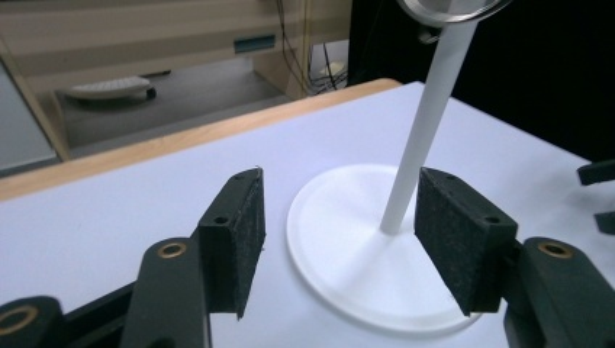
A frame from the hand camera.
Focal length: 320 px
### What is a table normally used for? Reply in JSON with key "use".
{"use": "holding things on a flat raised surface"}

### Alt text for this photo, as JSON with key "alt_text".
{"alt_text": "Black gripper fingers in front of a white pole on a round white base, standing on a white tabletop"}

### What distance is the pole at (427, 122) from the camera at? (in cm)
Around 25.0 cm

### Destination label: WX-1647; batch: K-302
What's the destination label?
WX-1647

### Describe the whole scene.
A white pole on a round white base stands on a white tabletop with a wood-coloured edge. Black gripper fingers reach in from the bottom of the view on either side of the pole. Behind the table are pale furniture, some dark cables and a grey floor, with a very dark area at the upper right.

